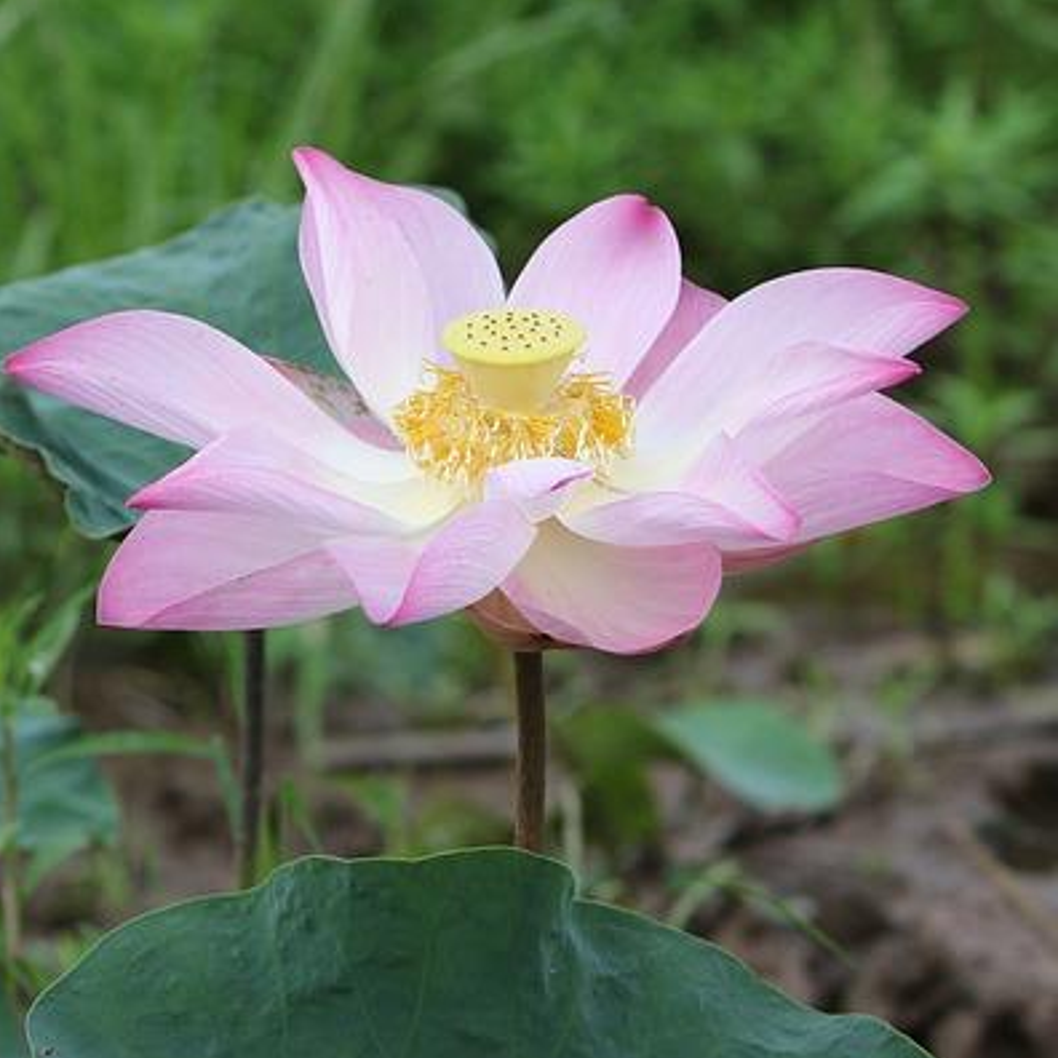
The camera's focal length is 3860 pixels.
The distance between the camera and the yellow seed pod comes out to 34.5 inches.
From the camera's viewpoint, the closer of the lotus flower and the lotus stem near 252,754 is the lotus flower.
The photo places the pink lotus petal near 169,378 at a depth of 33.5 inches.
From the lens, the spot at 583,760 is about 53.3 inches away.
The distance between the lens and the spot at 802,367 is 33.3 inches.
The distance of the spot at 439,436 from the yellow seed pod near 514,354 is about 1.2 inches.
